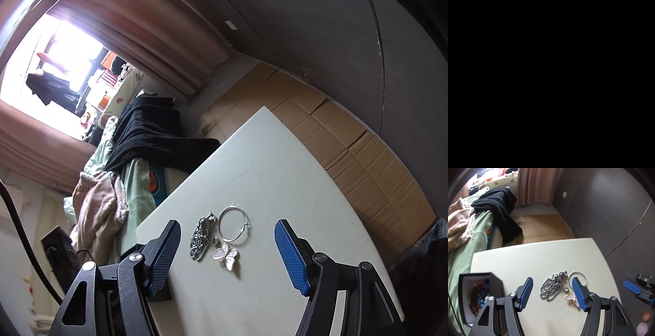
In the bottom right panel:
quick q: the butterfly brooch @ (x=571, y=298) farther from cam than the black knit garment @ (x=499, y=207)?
no
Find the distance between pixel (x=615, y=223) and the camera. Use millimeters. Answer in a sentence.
Pixel (x=615, y=223) appears at a camera distance of 403mm.
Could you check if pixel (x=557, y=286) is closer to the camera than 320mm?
yes
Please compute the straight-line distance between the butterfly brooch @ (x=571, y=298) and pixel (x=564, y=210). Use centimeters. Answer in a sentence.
A straight line from the butterfly brooch @ (x=571, y=298) to pixel (x=564, y=210) would be 116.2cm long.
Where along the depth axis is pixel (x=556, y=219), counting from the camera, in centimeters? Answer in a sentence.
Pixel (x=556, y=219) lies at roughly 106.3cm from the camera.
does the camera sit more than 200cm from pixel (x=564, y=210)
no
